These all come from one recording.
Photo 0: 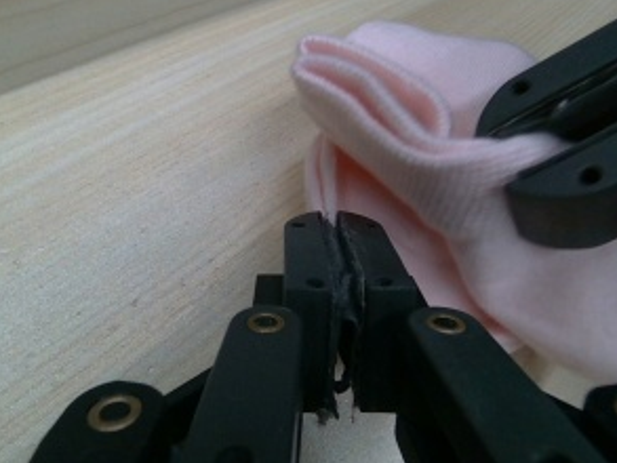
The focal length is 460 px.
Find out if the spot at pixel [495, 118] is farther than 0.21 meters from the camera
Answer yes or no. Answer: No
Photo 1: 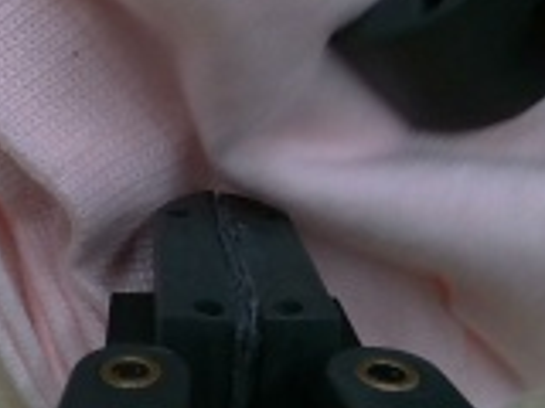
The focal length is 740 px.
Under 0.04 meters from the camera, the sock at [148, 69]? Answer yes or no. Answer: No
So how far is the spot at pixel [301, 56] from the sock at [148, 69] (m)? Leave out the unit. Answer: 0.016
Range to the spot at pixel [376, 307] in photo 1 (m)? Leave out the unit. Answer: 0.086
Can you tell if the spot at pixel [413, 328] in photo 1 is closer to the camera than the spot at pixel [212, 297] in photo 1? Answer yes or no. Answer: No
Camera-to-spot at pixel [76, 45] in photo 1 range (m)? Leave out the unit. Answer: 0.079
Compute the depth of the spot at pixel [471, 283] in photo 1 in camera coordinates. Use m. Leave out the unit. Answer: 0.081
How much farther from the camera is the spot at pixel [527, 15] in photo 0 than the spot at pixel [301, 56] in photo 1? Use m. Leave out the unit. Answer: 0.146
